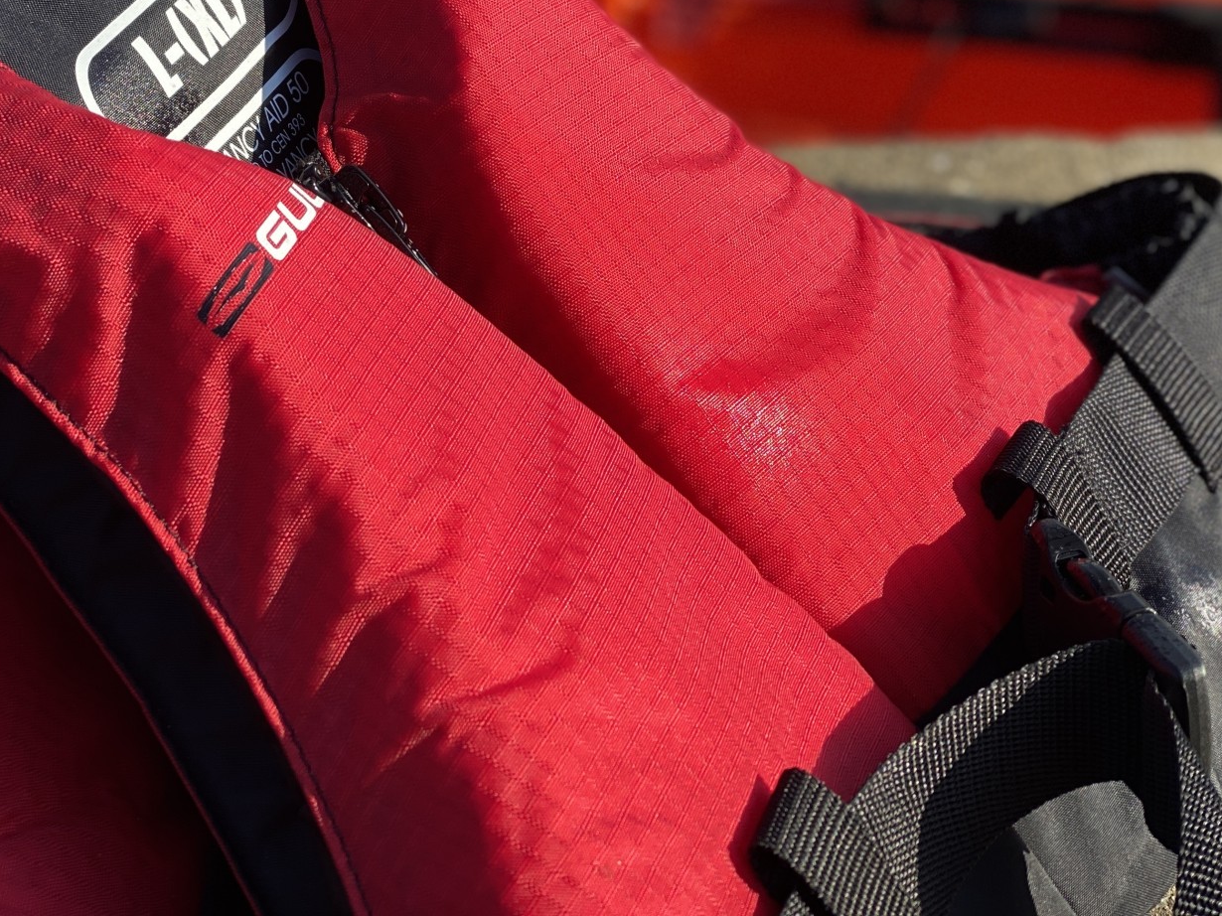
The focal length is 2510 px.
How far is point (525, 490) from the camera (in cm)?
64.4
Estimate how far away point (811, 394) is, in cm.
69.7
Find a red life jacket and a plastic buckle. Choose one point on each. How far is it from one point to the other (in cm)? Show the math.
Red life jacket: at (667, 248), depth ≈ 69.8 cm
Plastic buckle: at (1110, 613), depth ≈ 66.8 cm
Difference across the image ≈ 15.2 cm
Depth difference = 69.8 − 66.8 = 3.0 cm
Distance = √(difference across the image² + depth difference²) = √(15.2² + 3.0²) = 15.5 cm
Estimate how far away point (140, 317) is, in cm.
62.6
